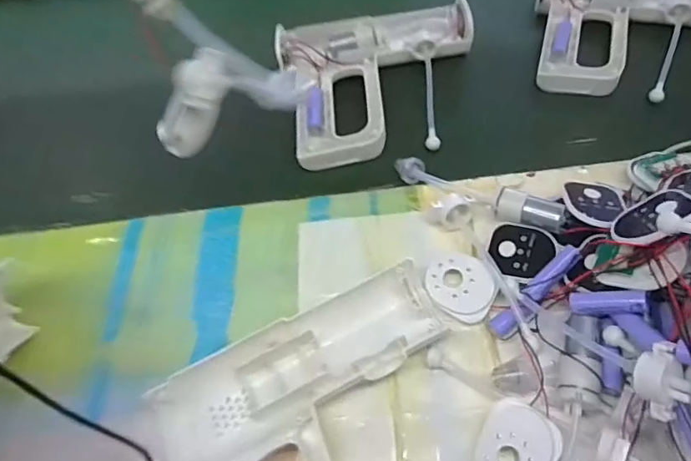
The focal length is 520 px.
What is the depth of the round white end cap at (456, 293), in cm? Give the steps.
Endpoints: (425, 289), (498, 289)
True span ≈ 5.6 cm
Span in pixels = 498 - 425 = 73 px
Distance = focal length × true span / span in pixels = 520 × 5.6 / 73 = 39.9 cm
